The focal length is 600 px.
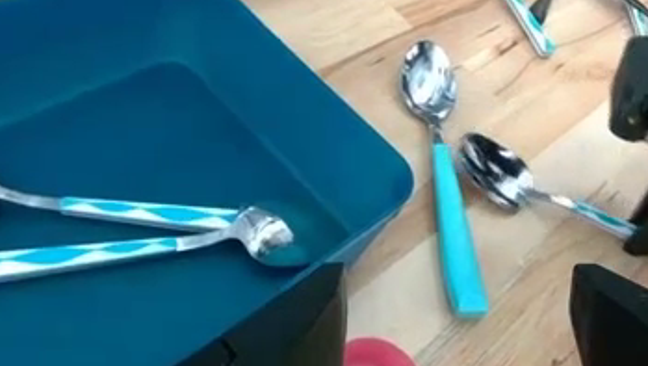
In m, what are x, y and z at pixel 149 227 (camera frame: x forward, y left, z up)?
(0.310, 0.085, -0.022)

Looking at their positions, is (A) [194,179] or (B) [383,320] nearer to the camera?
(B) [383,320]

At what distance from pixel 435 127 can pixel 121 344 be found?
8.67 inches

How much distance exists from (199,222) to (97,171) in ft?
0.203

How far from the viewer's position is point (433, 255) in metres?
0.332

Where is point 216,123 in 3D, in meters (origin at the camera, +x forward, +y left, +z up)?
(0.354, 0.060, 0.034)

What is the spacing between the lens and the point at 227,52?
0.341 metres

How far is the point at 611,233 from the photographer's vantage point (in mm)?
364

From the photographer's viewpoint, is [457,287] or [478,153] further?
[478,153]

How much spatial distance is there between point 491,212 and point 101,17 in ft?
0.786

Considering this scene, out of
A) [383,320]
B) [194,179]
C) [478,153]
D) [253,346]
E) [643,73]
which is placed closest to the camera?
[253,346]

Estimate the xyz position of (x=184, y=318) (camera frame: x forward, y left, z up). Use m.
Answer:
(0.289, 0.063, -0.063)

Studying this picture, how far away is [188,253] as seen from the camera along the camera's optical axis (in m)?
0.308

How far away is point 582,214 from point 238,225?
8.50 inches

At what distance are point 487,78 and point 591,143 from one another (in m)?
0.088

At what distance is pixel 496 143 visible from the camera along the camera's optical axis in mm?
370

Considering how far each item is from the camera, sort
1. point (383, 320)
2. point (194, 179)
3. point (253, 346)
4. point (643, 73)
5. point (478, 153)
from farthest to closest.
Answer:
point (478, 153), point (194, 179), point (383, 320), point (643, 73), point (253, 346)

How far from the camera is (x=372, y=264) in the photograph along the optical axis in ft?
1.056

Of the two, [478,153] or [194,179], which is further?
[478,153]

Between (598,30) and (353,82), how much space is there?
0.244 meters

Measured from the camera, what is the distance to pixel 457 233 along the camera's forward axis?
330 mm

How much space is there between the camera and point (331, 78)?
0.394 metres

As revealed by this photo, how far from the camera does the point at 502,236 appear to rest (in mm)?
348
